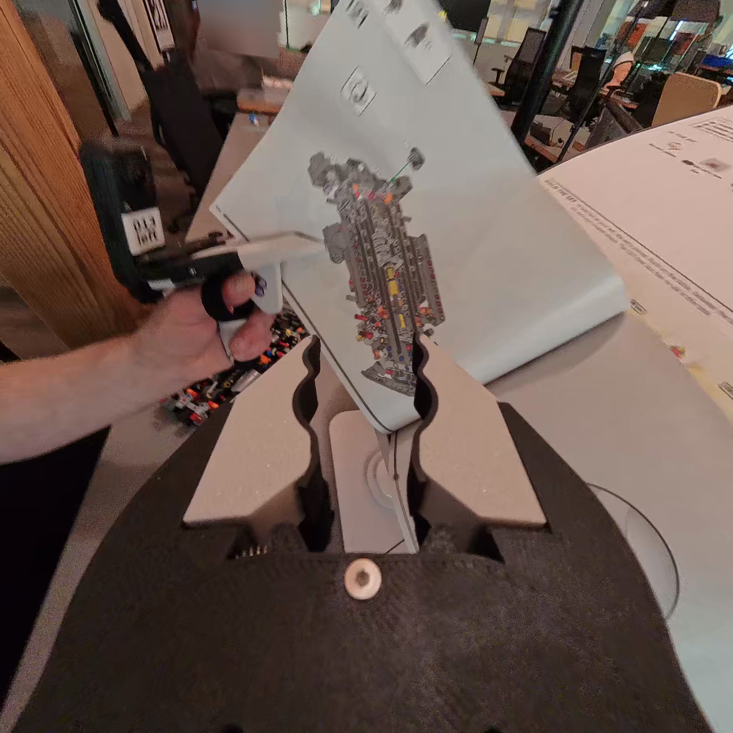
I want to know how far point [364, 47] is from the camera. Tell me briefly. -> The camera sees point [364, 47] at a depth of 176mm.
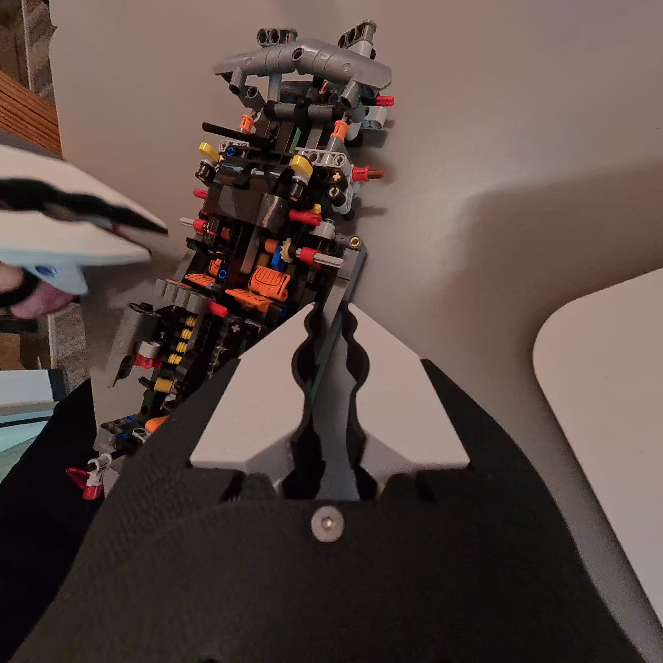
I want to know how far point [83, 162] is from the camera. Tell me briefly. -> The camera sees point [83, 162] at a depth of 266mm.
